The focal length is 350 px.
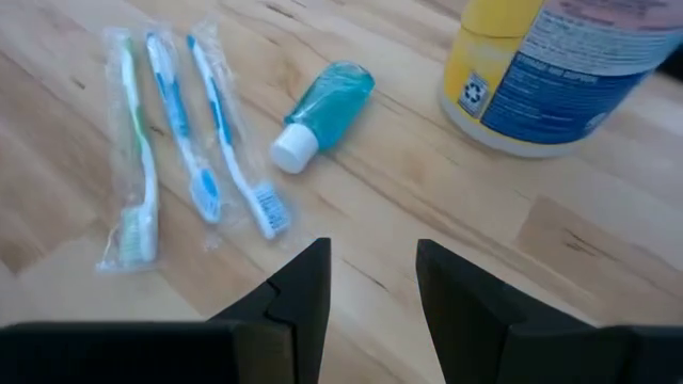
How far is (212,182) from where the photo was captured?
0.631 feet

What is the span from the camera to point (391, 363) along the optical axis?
0.512 feet

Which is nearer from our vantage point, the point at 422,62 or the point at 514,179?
the point at 514,179

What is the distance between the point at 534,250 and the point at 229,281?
16.4cm

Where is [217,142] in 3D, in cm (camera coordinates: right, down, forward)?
(-7.9, -3.2, 22.0)

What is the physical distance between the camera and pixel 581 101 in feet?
0.600

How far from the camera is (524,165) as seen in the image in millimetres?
222

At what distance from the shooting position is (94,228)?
184mm

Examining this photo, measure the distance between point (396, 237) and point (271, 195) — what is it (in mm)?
72

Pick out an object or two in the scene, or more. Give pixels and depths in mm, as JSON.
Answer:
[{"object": "small teal bottle", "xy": [321, 101], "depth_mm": 215}]

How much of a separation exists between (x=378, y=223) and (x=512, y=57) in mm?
112

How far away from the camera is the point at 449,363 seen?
0.080 metres

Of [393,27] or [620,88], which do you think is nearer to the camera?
[620,88]

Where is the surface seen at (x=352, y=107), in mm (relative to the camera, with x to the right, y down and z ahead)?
(7, -56, 225)

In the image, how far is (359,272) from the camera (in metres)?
0.178

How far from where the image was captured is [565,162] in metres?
0.224

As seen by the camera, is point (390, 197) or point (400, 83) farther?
point (400, 83)

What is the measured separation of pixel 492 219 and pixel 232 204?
0.149 meters
